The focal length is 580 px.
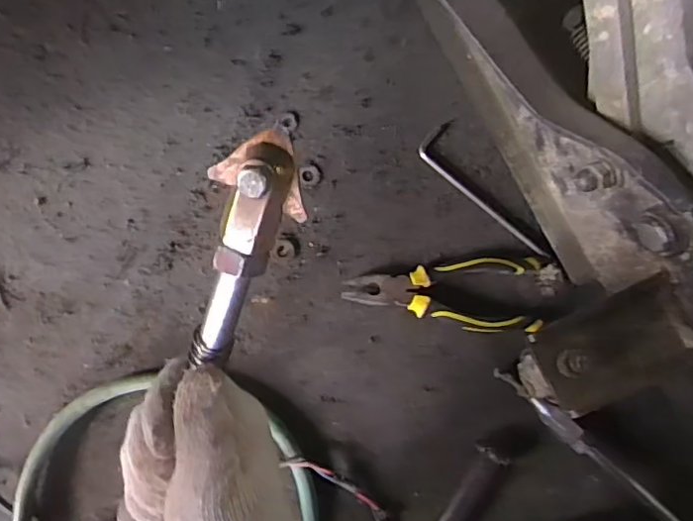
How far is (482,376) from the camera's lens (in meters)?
0.586

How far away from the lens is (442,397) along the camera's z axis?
579 millimetres

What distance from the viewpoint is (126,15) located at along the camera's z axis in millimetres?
612

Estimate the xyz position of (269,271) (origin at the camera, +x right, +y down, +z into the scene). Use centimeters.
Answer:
(-7.9, 1.1, 59.0)

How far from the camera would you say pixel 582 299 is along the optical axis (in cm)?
60.0

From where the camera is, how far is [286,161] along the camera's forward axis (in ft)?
0.737

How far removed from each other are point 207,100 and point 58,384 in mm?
324

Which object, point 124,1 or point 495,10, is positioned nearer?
point 495,10

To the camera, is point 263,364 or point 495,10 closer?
point 495,10

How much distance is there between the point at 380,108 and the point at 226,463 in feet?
1.446

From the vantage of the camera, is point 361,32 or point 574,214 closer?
point 574,214

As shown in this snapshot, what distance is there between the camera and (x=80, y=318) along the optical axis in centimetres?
57.2

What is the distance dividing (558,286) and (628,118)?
0.199 m

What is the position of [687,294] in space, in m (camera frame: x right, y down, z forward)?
(0.262, 0.026, 0.467)

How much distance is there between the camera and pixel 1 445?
0.553 meters

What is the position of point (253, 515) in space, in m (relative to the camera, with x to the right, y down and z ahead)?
(-0.046, 0.124, 0.285)

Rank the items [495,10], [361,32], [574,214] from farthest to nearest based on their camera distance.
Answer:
[361,32] → [574,214] → [495,10]

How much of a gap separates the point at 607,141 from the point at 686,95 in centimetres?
6.2

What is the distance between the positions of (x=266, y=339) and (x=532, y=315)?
274 mm

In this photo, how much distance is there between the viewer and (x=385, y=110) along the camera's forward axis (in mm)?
621

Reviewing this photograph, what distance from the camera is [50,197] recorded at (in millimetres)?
583

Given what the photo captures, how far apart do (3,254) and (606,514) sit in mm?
640

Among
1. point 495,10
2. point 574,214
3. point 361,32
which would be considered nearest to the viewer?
point 495,10
